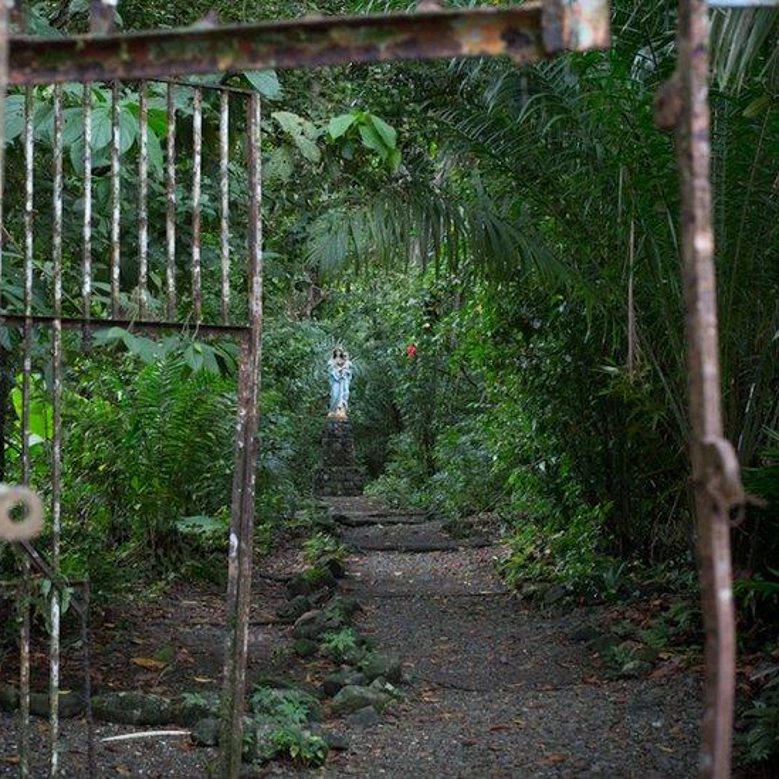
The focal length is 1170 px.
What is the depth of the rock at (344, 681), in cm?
636.1
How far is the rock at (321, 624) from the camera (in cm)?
777.3
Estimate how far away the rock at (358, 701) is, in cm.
601.2
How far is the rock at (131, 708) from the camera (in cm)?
558.2
